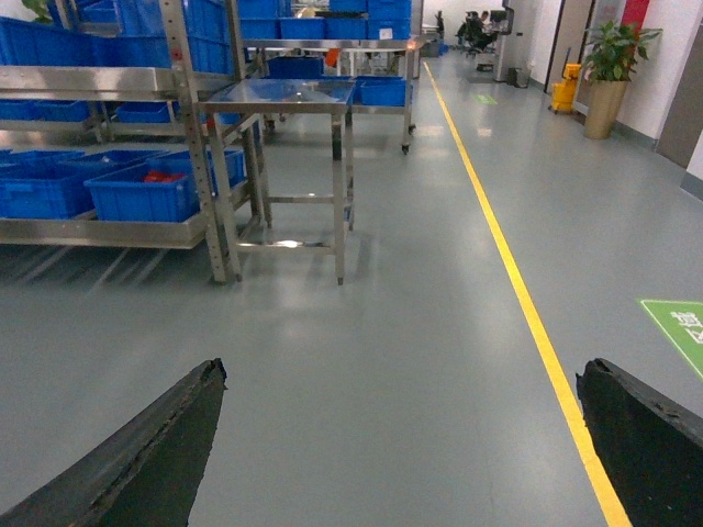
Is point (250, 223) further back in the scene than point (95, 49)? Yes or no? Yes.
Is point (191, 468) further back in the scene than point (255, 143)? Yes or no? No.
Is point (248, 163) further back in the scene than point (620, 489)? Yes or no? Yes.
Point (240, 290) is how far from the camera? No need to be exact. Looks like 2.0 metres.
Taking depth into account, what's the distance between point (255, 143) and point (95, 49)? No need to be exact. Looks like 0.8 metres.
